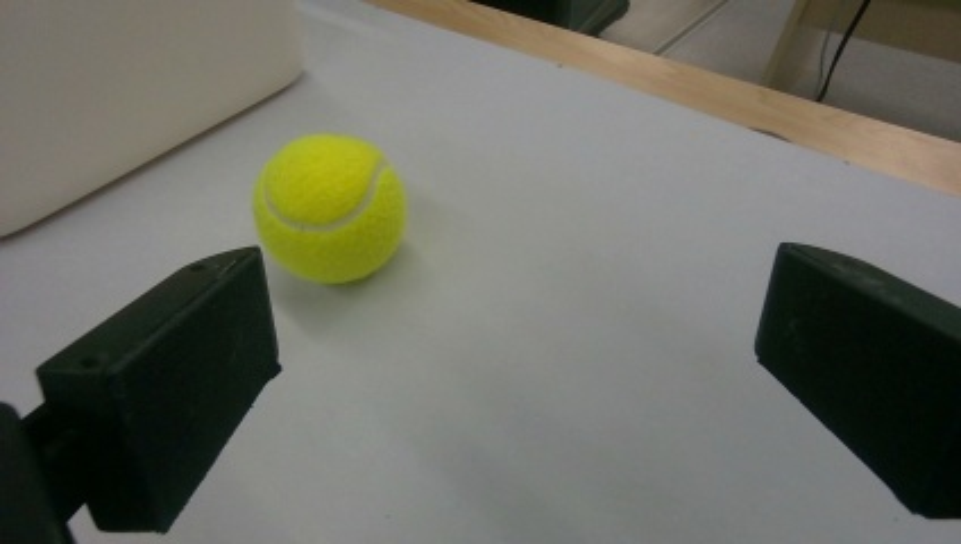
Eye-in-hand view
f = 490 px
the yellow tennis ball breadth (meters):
0.061
